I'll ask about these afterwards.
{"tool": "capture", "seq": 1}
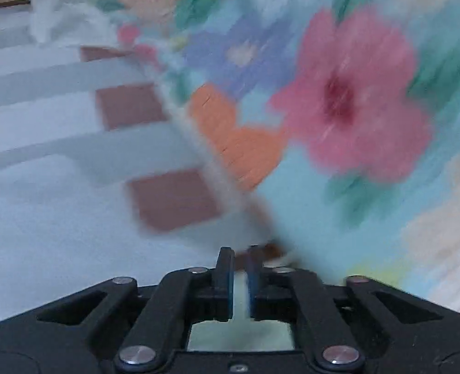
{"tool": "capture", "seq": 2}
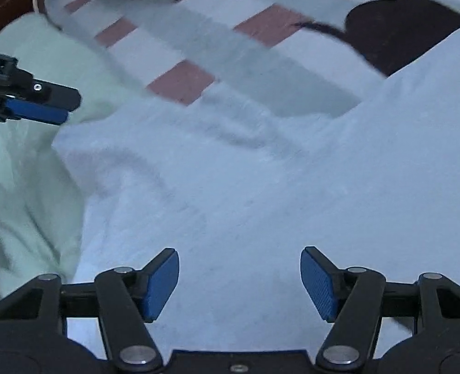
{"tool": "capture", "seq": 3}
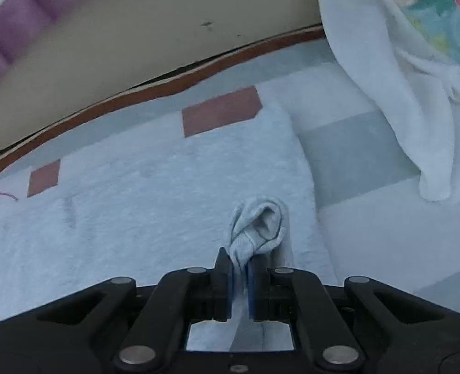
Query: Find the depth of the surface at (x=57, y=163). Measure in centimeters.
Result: about 29.1cm
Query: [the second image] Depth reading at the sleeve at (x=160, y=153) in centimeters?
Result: about 27.4cm
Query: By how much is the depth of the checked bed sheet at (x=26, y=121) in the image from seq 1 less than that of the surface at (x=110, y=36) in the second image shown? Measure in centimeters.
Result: 15.8cm
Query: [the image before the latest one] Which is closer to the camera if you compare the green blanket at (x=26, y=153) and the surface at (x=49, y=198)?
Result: the surface at (x=49, y=198)
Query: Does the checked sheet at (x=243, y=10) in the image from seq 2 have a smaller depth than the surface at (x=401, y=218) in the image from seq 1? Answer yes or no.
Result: no
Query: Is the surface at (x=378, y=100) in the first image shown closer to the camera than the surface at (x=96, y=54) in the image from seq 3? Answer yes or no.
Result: yes
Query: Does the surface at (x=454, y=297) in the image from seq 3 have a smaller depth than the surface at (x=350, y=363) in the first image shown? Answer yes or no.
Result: no
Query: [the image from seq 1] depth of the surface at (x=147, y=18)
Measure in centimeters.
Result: about 42.6cm
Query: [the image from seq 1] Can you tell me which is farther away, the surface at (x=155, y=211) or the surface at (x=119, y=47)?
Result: the surface at (x=119, y=47)
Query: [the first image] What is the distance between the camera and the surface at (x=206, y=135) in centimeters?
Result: about 29.9cm
